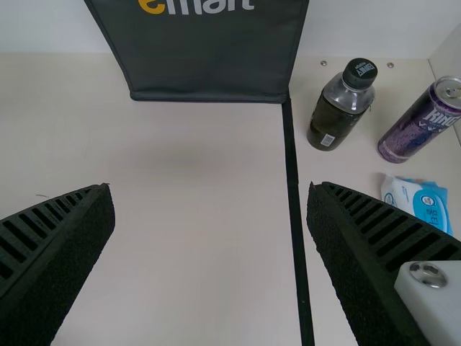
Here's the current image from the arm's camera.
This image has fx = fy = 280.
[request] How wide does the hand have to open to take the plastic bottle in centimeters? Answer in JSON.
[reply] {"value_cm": 6.6}
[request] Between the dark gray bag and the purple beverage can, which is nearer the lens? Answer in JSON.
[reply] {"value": "purple beverage can"}
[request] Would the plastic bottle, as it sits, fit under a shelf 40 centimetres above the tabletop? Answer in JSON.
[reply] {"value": true}
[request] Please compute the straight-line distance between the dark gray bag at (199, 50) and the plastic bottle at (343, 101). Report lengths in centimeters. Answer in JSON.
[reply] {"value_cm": 23.3}
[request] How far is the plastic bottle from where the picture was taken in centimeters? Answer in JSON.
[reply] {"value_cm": 39.4}
